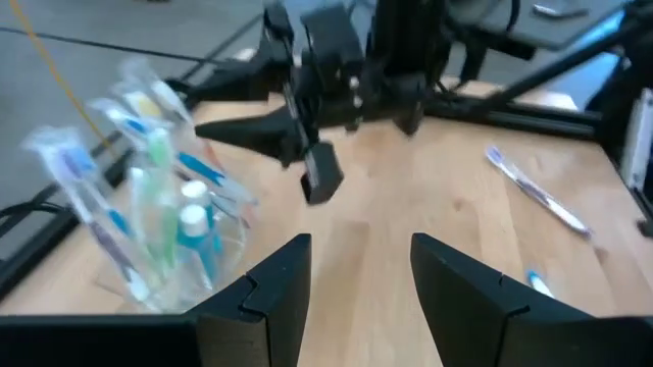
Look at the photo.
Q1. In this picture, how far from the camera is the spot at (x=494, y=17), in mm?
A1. 842 millimetres

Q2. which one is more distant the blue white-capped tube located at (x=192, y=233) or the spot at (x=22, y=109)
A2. the spot at (x=22, y=109)

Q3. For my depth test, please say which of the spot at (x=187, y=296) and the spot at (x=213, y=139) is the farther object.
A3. the spot at (x=187, y=296)

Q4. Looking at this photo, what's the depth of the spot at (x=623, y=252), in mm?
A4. 403 millimetres

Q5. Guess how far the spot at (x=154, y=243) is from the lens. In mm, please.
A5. 279 millimetres

